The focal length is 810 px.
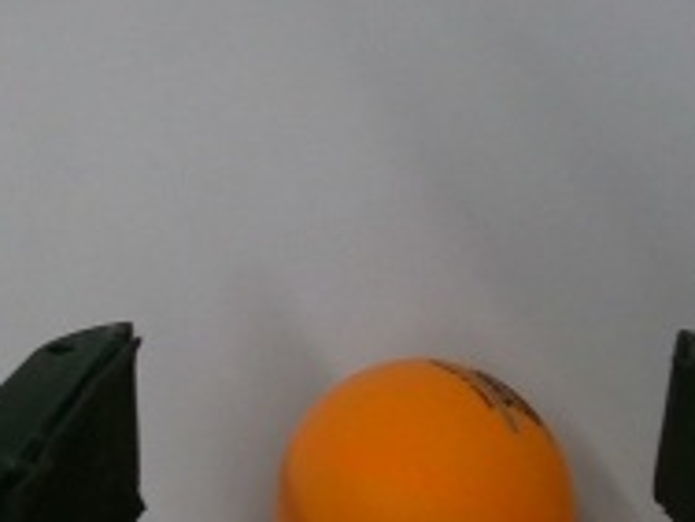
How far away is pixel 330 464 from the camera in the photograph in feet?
0.329

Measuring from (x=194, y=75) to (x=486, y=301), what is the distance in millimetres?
74

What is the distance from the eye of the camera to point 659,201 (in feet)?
0.494

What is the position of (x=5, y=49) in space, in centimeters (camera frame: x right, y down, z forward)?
(-7.2, -4.4, 16.9)

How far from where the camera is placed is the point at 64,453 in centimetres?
7.1

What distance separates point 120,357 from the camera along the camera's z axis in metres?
0.087

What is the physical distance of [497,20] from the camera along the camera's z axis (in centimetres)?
16.8

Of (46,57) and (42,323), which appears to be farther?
(46,57)

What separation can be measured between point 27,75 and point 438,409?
11.6 centimetres

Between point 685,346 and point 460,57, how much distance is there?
0.089m

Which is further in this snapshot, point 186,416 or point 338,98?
point 338,98

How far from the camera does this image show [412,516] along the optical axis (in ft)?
0.304

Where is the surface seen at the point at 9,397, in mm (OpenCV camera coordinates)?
(-32, 13, 75)

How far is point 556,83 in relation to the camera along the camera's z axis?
0.162m

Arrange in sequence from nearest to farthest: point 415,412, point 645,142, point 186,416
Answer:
point 415,412, point 186,416, point 645,142

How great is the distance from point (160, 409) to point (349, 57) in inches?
3.12

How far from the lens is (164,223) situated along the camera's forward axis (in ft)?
0.495

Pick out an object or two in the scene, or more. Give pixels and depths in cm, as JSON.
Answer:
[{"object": "orange ball", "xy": [426, 505], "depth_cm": 9.2}]
